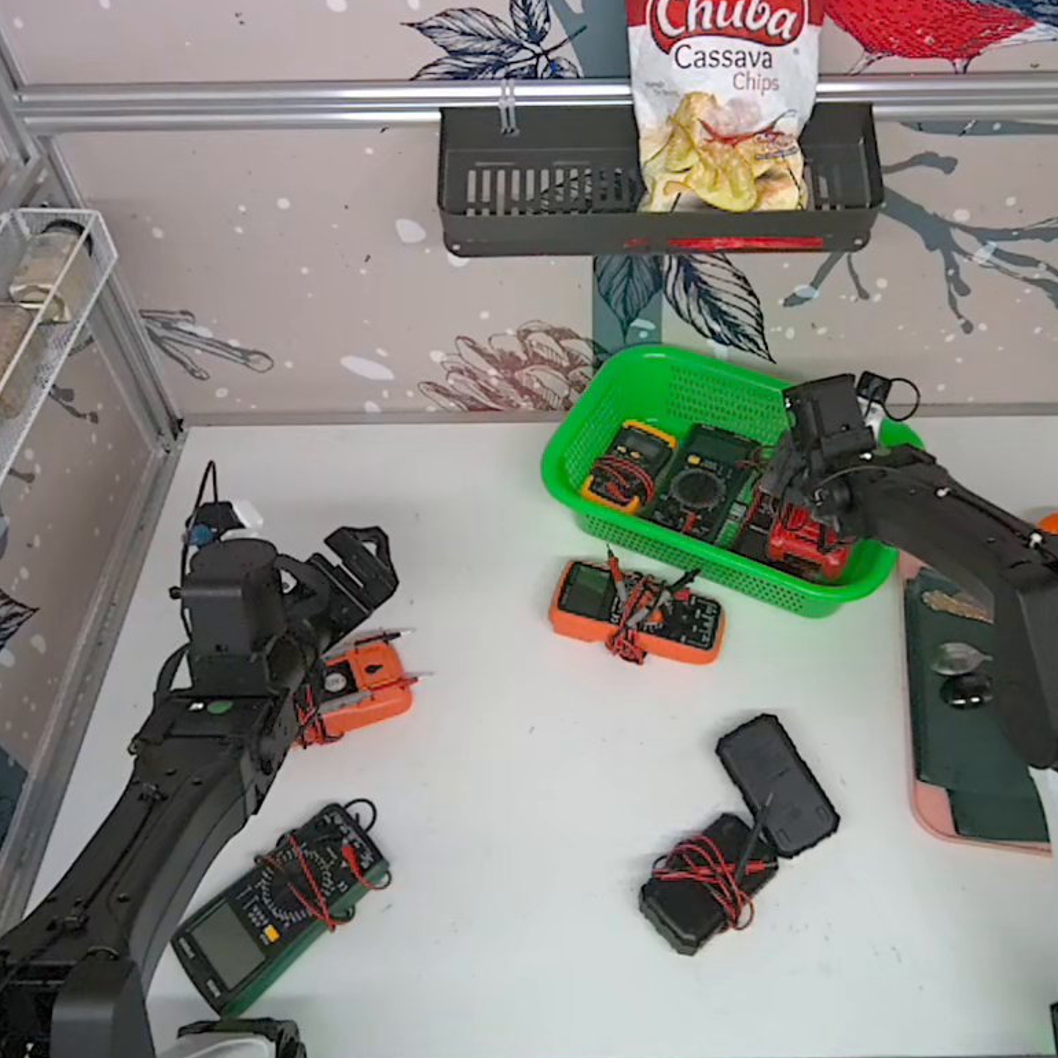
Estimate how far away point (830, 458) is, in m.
0.859
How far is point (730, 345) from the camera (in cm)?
122.8
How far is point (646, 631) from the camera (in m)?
0.985
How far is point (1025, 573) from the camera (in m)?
0.617
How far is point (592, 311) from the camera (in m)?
1.181
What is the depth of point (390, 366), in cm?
123.1
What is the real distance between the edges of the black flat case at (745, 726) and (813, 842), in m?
0.114
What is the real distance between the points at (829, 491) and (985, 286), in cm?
50.4
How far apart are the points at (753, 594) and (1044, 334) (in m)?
0.525
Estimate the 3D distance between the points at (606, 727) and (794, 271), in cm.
56.3
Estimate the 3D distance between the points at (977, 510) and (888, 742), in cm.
33.0
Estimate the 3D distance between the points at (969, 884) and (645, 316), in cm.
69.2
